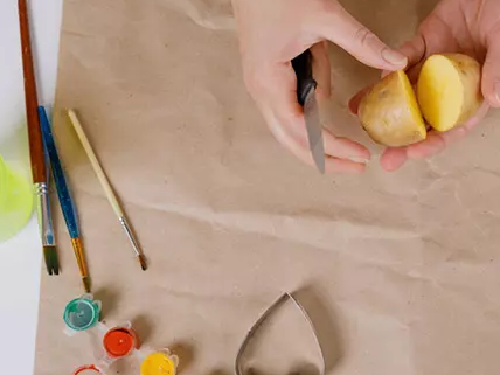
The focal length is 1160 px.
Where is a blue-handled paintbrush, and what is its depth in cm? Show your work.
Position in the image: (64, 196)
Edge pixels: (41, 108), (90, 290)
Span in the image = √((90 - 41)² + (290 - 108)²) = 188 px
True span ≈ 14.7 cm
Depth = focal length × true span / span in the image = 1160 × 14.7 / 188 = 90.7 cm
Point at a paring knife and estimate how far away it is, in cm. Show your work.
Position in the image: (310, 106)
Edge pixels: (300, 55), (321, 173)
Span in the image = √((321 - 300)² + (173 - 55)²) = 120 px
True span ≈ 8.8 cm
Depth = focal length × true span / span in the image = 1160 × 8.8 / 120 = 85.1 cm
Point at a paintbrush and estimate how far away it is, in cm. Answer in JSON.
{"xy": [37, 146], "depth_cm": 90.4}
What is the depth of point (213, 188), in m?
0.92
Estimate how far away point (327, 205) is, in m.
0.92
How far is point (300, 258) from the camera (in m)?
0.91
